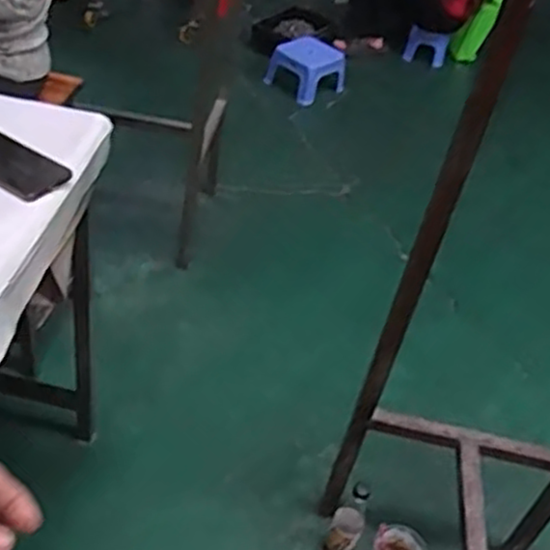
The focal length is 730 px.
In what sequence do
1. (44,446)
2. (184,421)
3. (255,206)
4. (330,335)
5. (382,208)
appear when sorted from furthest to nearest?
(382,208)
(255,206)
(330,335)
(184,421)
(44,446)

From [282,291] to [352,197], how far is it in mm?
713

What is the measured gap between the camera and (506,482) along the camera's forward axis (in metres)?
1.663

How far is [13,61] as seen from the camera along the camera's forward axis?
4.204ft

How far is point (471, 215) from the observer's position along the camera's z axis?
2373 mm

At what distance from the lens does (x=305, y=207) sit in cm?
235.7

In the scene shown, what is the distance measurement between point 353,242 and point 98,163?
122.7 centimetres

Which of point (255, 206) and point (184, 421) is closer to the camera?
point (184, 421)

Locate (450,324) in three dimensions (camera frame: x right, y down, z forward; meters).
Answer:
(0.457, 0.130, 1.960)

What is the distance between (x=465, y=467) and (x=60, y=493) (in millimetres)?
797

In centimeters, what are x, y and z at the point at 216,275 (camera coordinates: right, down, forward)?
(-16.2, 0.1, 200.0)

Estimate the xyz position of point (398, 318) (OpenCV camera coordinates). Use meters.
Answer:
(0.197, 0.070, 1.186)

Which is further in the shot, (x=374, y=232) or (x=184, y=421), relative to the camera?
(x=374, y=232)

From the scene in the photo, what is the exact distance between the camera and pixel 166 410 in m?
1.693

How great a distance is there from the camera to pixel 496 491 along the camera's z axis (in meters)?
1.662

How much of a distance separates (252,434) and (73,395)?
0.416 m

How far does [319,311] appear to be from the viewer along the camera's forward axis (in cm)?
190.2

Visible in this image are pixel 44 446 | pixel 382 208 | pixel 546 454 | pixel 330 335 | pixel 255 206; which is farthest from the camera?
pixel 382 208

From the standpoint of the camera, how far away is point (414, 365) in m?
1.875

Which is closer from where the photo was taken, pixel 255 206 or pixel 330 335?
pixel 330 335

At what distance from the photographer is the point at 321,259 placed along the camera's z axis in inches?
81.79

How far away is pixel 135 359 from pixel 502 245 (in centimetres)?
121.9

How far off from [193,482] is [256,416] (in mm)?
226
